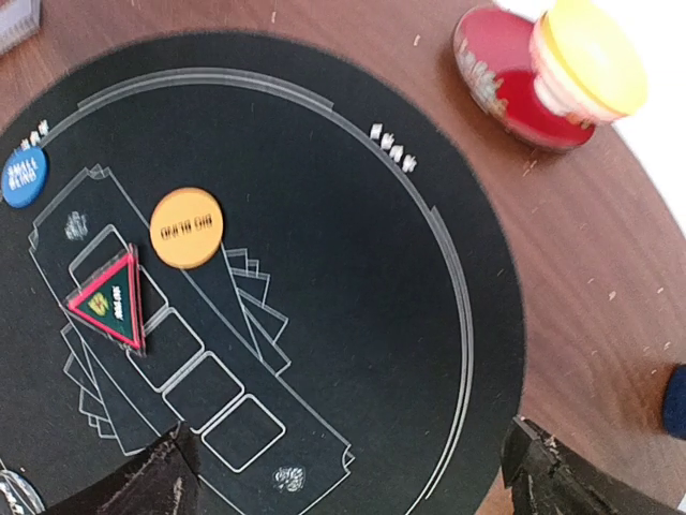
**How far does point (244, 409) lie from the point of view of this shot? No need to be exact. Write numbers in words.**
Twenty centimetres

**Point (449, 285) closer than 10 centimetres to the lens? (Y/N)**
N

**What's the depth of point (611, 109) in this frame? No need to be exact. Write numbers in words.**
Twenty-one centimetres

